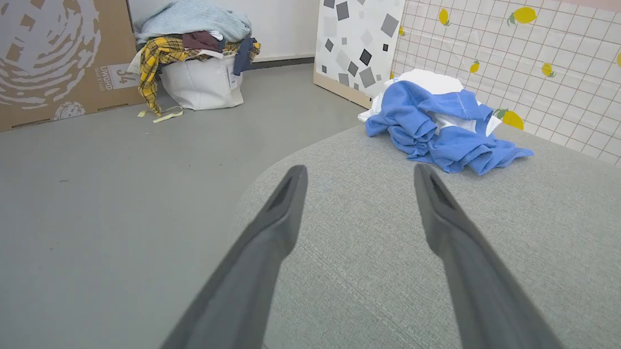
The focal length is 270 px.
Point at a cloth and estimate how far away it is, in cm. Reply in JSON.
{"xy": [455, 149], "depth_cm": 35.3}
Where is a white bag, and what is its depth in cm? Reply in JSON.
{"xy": [201, 83], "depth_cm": 113.5}
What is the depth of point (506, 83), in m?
0.968
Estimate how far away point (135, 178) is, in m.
0.820
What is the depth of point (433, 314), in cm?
22.2
